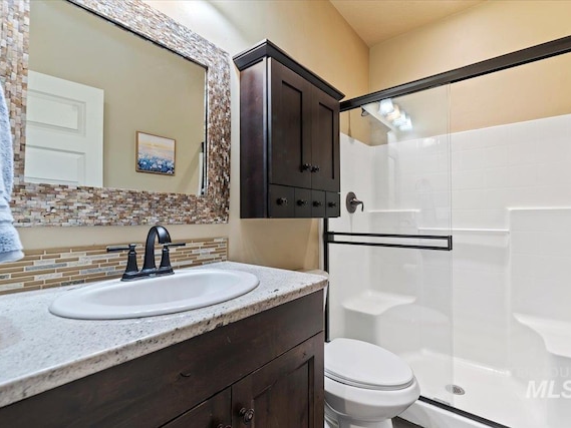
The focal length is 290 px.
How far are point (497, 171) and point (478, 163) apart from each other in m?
0.13

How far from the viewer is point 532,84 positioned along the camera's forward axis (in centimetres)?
186

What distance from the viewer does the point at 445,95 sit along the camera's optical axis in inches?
67.7

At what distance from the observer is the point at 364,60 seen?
2506 millimetres

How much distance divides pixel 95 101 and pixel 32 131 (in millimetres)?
204

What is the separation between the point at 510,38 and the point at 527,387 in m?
2.27

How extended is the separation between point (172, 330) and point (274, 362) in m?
0.32

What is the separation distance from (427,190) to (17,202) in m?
1.95

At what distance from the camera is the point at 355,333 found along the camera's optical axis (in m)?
2.00

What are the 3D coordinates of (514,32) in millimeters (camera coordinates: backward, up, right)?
(-1922, 1254, 1585)

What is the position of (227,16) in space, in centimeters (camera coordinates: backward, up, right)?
(-130, 89, -26)

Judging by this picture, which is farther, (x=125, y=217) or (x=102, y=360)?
(x=125, y=217)

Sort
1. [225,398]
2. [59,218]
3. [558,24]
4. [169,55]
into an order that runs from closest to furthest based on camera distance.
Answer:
[225,398] → [59,218] → [169,55] → [558,24]

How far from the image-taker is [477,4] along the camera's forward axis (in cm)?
202

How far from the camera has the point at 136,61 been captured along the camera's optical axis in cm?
103

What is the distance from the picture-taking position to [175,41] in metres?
1.10

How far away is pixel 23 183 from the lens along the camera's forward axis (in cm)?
77

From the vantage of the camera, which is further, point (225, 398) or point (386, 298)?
point (386, 298)

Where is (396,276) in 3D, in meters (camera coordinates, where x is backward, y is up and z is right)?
(-2.02, -0.45, 0.80)

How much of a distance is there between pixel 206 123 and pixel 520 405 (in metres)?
2.18

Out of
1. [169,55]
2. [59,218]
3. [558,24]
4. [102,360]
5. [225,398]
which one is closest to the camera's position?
[102,360]

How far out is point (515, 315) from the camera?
1.80 m

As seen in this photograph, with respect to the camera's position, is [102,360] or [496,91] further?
[496,91]
